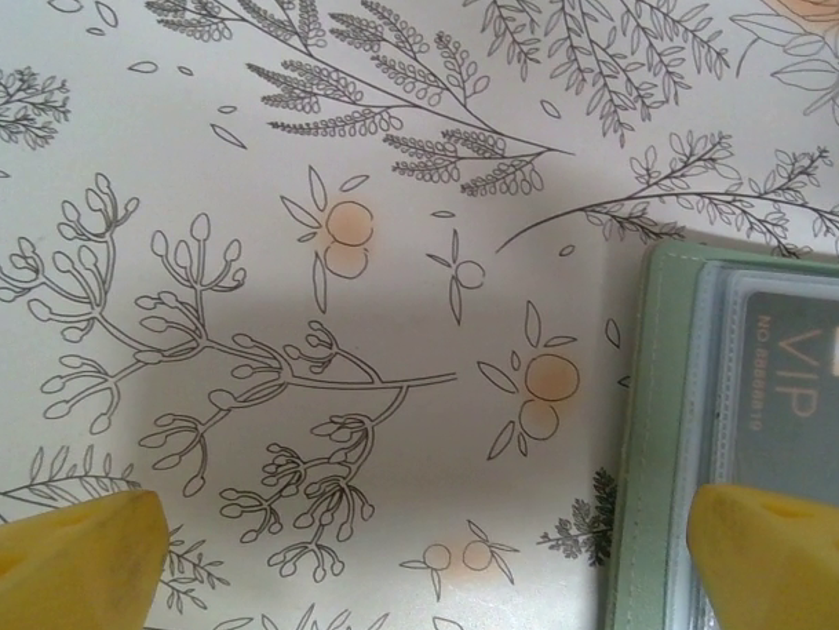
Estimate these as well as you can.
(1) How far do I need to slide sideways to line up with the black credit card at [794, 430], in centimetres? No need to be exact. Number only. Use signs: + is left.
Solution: -8
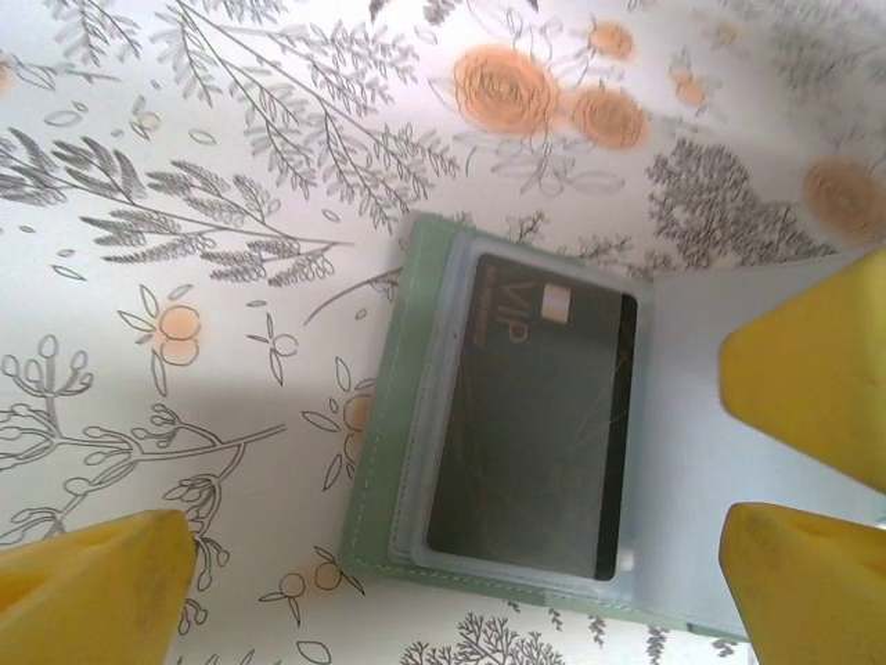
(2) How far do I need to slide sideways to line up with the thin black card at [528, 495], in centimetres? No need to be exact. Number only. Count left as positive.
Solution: -2
